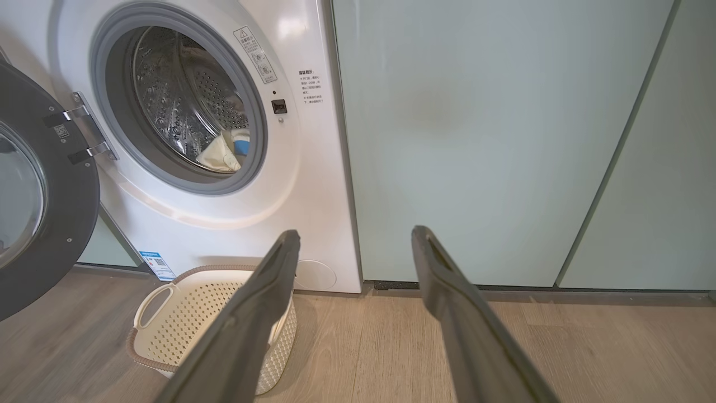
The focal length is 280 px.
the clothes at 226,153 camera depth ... 0.65 m
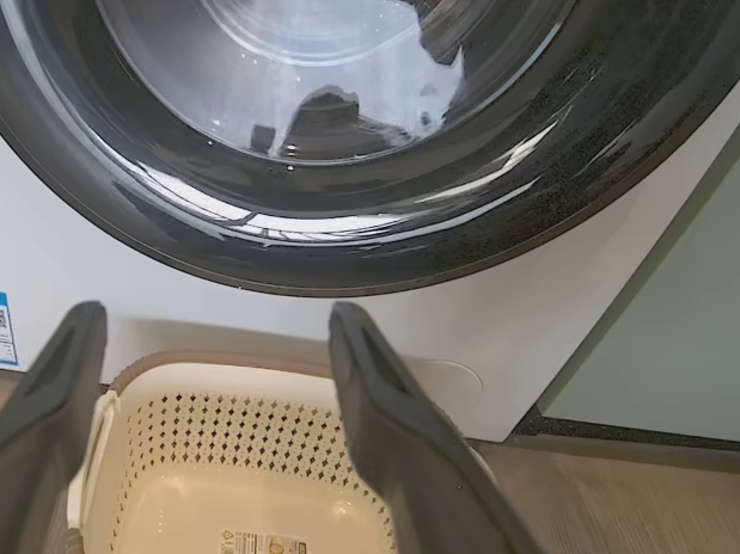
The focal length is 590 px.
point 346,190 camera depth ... 0.42 m
